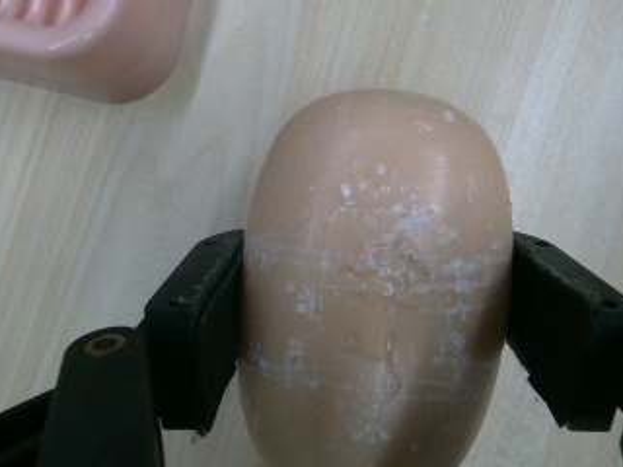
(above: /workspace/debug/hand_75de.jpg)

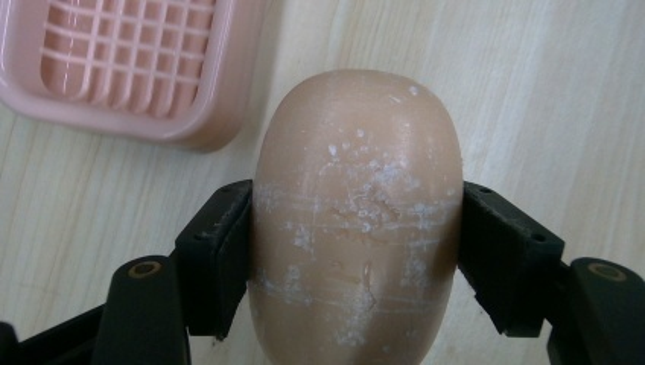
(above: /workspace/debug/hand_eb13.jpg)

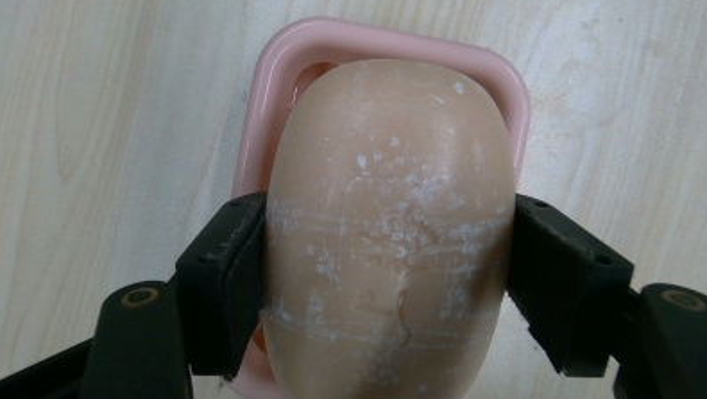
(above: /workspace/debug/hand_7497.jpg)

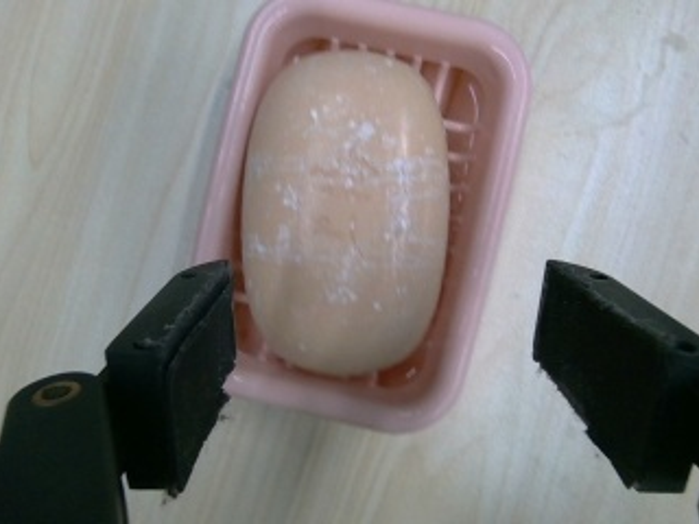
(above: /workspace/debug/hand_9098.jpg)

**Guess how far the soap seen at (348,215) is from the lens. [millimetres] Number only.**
122

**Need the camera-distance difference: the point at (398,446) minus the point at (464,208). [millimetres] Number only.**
29

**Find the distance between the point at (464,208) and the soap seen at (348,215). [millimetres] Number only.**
39

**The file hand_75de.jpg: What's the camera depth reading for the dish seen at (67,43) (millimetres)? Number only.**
105

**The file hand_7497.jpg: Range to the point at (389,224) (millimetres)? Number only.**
74

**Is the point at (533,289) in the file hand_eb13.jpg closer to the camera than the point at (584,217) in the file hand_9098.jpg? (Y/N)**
Y.

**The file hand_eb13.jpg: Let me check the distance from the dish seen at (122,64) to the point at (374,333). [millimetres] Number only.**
128

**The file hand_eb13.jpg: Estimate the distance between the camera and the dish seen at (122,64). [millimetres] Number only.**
124

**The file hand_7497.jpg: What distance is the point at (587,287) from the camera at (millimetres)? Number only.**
67

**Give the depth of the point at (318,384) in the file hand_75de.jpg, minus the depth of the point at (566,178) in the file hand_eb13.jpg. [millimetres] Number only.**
-72

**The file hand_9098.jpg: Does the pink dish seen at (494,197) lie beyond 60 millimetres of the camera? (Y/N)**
Y.

